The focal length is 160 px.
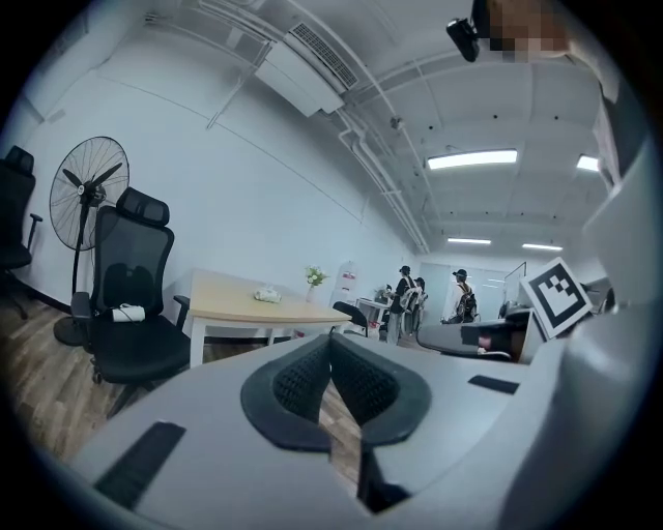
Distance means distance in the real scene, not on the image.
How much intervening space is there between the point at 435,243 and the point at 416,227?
2138 millimetres

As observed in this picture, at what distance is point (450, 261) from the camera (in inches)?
171.95

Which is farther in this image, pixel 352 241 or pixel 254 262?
pixel 352 241

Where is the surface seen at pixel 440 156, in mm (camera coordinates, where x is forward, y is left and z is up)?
(1510, -1407, 1329)

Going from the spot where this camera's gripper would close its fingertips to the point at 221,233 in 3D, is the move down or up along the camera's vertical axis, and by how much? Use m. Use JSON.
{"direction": "up", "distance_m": 0.311}

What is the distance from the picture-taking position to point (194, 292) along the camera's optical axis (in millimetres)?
574

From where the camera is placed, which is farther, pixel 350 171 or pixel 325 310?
pixel 350 171

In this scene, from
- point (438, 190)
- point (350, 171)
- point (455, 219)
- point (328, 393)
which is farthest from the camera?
point (455, 219)

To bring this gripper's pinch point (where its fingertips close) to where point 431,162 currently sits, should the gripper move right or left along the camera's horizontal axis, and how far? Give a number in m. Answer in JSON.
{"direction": "right", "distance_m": 1.328}

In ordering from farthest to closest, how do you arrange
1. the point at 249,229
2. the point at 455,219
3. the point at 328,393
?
the point at 455,219, the point at 249,229, the point at 328,393

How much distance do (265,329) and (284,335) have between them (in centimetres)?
29.4

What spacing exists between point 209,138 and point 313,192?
1324mm

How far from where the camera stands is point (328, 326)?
985 millimetres

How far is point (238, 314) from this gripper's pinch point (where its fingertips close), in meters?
0.594

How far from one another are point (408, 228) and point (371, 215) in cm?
128.4

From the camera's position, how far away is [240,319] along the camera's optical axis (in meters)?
0.553

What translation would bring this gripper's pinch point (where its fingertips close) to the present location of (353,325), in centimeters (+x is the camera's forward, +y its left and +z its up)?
(180.0, -30.0, -77.6)

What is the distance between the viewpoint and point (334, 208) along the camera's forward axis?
2.229m

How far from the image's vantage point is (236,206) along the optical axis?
1326 mm

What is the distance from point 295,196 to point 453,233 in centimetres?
522.8

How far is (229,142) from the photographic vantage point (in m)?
1.154

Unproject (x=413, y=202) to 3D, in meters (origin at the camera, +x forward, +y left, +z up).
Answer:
(3.457, -2.079, 1.463)

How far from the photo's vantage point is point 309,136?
1791 mm

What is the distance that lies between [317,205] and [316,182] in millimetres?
316

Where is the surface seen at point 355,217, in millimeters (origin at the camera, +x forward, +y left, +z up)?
(2610, -448, 750)

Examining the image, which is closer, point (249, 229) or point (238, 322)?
point (238, 322)

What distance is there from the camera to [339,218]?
2.324 m
